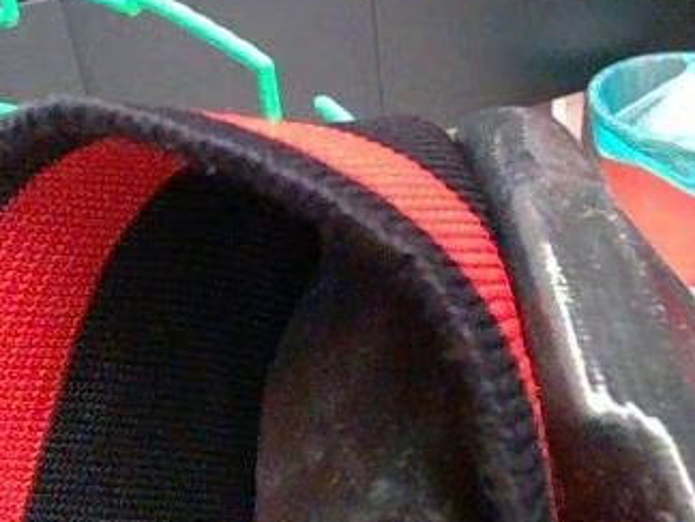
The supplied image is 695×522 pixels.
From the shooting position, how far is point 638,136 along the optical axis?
1.058 m

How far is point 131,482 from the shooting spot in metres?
0.086

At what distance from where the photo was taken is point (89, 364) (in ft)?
0.270

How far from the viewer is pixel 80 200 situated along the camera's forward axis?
2.88 inches

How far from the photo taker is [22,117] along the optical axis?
0.197ft

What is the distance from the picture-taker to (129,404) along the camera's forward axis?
85 millimetres

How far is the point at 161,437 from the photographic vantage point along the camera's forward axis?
0.087m
